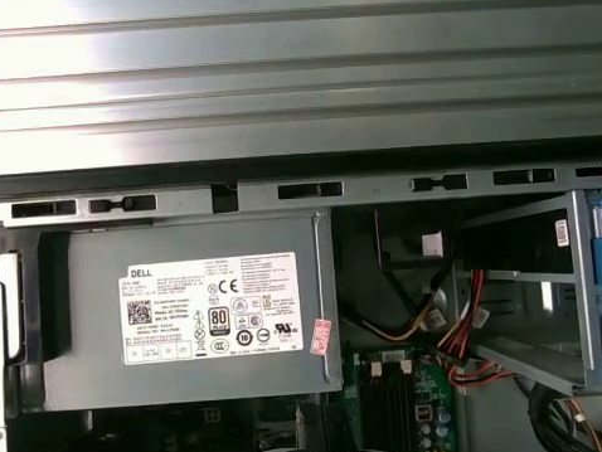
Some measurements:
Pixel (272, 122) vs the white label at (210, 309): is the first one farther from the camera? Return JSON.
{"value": true}

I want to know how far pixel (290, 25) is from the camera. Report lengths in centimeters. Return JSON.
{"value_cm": 39.1}

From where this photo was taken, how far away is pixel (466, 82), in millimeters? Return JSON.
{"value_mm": 392}

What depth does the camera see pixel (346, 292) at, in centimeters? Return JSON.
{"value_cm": 36.6}

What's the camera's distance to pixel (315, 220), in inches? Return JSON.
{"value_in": 8.6}

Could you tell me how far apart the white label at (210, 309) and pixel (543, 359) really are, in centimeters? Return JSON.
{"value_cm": 18.6}

